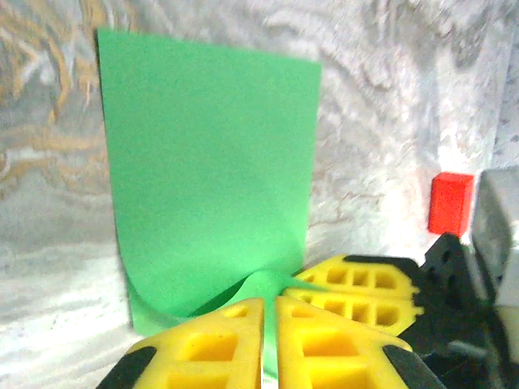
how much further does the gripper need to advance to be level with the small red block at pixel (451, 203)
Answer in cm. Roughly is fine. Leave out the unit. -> 21
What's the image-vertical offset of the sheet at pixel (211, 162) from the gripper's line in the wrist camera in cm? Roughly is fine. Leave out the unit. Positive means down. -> -3
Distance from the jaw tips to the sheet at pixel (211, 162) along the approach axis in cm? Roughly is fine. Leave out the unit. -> 5
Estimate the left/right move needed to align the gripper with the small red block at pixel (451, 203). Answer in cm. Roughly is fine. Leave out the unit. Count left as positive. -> -18
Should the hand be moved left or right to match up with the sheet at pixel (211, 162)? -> left
